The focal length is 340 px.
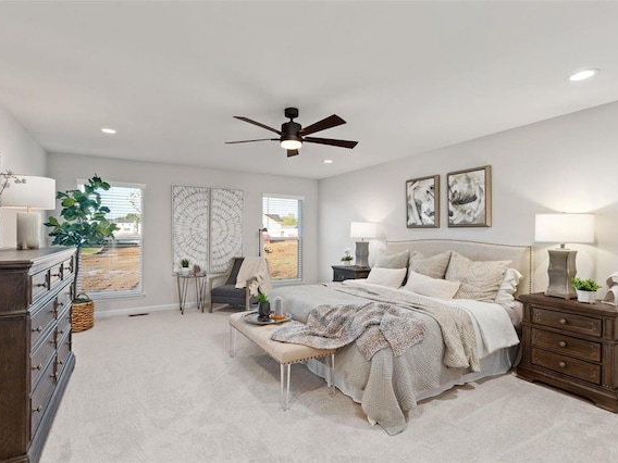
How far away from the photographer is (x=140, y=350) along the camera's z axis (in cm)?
381

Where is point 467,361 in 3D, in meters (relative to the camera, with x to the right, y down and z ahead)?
(1.27, 1.04, 2.78)

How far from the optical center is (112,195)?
5.40 metres

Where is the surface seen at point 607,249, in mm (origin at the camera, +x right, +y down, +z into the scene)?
(2681, 162, 3144)

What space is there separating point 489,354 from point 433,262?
142cm

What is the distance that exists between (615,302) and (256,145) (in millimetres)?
3999

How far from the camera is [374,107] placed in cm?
320

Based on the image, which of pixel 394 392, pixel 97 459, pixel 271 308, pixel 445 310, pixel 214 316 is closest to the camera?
pixel 97 459

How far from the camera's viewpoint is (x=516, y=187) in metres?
3.89

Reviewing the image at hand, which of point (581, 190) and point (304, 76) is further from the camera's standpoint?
point (581, 190)

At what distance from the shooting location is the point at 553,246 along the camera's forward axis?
3.59 meters

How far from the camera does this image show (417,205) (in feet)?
16.5

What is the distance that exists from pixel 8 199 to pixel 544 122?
4.86 m

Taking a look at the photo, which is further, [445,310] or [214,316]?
[214,316]

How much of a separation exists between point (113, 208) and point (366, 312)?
14.8ft

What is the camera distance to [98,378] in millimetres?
3058

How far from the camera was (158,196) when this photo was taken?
18.7 feet

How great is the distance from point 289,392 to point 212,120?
272 centimetres

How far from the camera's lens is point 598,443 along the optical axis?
7.33ft

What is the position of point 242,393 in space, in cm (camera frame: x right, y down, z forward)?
(-55, 134, 281)

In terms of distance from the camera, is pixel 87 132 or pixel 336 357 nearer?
pixel 336 357

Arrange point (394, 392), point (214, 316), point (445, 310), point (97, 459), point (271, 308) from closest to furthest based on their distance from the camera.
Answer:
point (97, 459) < point (394, 392) < point (445, 310) < point (271, 308) < point (214, 316)

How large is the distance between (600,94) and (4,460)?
4.78 m
